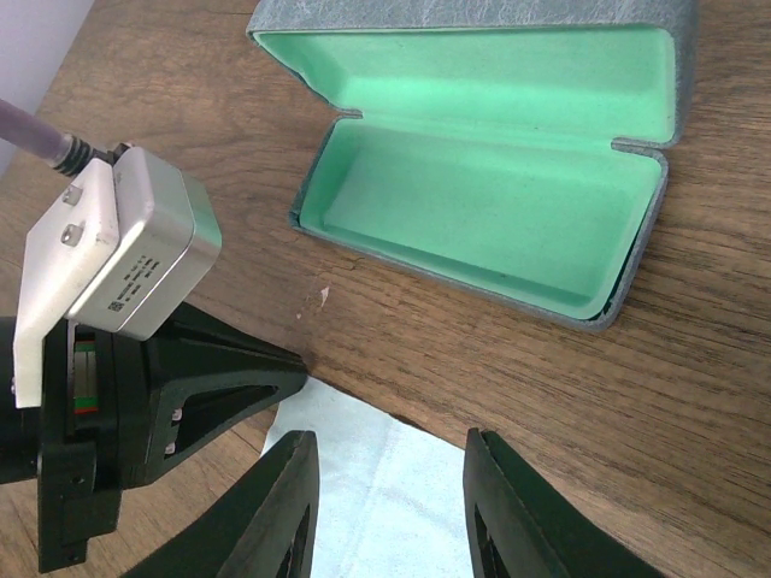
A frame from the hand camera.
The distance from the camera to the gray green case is 20.0 centimeters.
